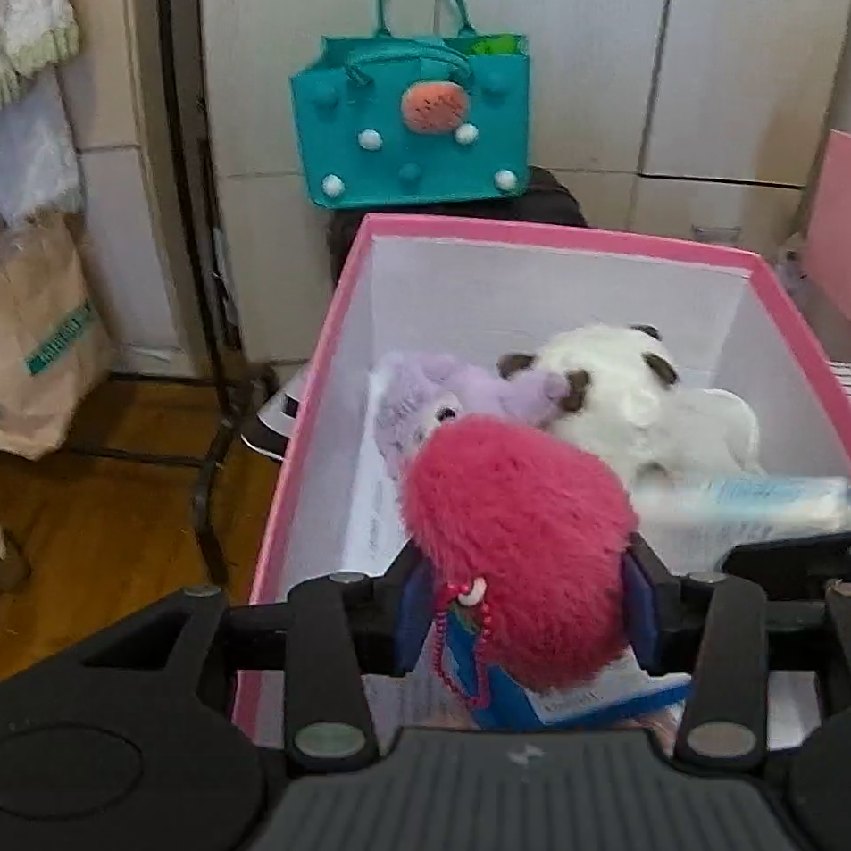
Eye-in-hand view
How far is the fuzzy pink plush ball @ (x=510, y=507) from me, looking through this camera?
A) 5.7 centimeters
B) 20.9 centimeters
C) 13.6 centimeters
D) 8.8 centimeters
C)
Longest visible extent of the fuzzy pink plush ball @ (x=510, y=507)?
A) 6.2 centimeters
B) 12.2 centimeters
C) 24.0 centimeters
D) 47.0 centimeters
A)
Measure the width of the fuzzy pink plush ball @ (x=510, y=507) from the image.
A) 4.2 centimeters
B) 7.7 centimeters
A)
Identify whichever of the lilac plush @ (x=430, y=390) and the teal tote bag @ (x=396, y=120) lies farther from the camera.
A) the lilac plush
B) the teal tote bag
B)
